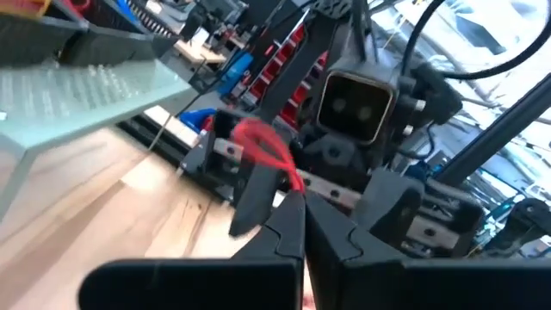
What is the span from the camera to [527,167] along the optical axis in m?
3.815

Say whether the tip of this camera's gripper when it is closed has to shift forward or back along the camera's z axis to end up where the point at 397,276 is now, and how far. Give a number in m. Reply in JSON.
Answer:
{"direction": "back", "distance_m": 0.073}

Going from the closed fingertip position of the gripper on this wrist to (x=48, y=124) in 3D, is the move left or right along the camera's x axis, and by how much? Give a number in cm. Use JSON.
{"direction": "left", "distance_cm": 17.6}

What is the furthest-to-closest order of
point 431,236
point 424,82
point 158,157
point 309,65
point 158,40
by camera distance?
point 158,157 → point 309,65 → point 158,40 → point 424,82 → point 431,236

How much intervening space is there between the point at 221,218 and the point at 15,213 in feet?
0.937

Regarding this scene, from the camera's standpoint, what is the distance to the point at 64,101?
0.229 meters

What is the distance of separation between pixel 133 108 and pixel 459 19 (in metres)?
4.335

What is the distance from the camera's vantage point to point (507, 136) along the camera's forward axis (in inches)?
19.43

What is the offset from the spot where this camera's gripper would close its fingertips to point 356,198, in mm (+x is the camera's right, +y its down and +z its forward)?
(41, 7, 70)

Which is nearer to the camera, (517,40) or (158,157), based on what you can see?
(158,157)

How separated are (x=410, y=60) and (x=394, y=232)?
0.151m

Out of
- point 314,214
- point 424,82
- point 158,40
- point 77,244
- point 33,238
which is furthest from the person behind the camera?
point 158,40

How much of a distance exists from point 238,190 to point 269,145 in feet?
0.155

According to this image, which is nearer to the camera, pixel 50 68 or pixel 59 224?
pixel 50 68

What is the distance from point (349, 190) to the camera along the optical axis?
0.601 ft

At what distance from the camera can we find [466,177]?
519 millimetres

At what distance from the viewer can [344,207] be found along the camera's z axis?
0.182m

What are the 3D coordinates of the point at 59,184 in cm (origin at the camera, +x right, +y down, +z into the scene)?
(-27.1, 3.4, 34.3)

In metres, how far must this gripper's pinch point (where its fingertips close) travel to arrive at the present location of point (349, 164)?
0.086

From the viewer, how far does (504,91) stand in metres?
3.474

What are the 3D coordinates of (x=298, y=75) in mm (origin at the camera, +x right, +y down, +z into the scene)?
(36, -143, 486)

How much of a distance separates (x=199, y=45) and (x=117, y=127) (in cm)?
150.9

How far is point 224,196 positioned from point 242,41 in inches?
130.69

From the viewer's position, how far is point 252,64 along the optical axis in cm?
356.1

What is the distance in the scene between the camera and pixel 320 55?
479 mm

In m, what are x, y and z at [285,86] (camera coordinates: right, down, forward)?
(0.013, -0.125, 0.492)

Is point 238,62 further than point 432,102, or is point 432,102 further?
point 238,62
